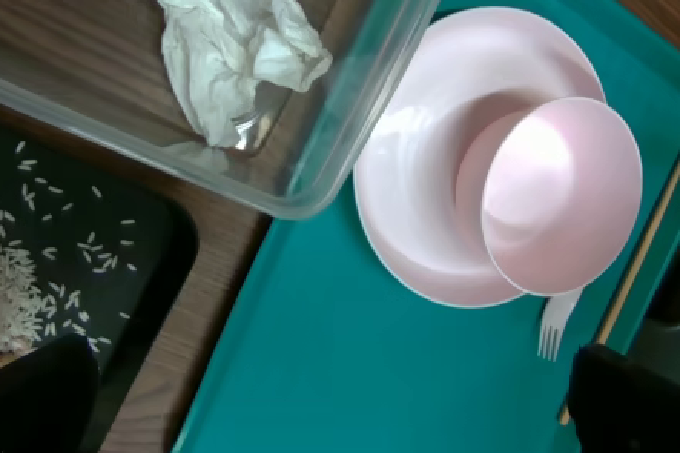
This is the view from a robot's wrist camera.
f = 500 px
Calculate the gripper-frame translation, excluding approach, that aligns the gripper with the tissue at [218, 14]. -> left: 5.9 centimeters and up: 3.9 centimeters
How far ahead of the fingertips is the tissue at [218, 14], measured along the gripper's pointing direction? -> about 19.6 centimeters
